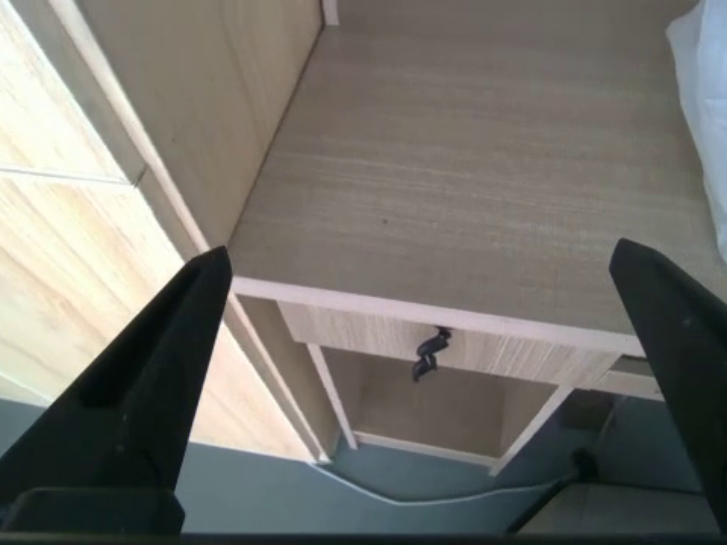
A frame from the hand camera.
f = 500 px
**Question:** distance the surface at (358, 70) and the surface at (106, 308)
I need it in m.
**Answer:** Approx. 0.324m.

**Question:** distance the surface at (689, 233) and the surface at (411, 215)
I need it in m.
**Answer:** Approx. 0.215m.

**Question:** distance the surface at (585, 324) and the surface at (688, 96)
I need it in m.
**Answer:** Approx. 0.213m.

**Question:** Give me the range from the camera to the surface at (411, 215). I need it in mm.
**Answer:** Approx. 396mm.

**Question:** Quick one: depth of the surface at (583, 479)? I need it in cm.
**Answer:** Approx. 92.3cm.

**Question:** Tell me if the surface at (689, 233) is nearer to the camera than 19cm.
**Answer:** No.

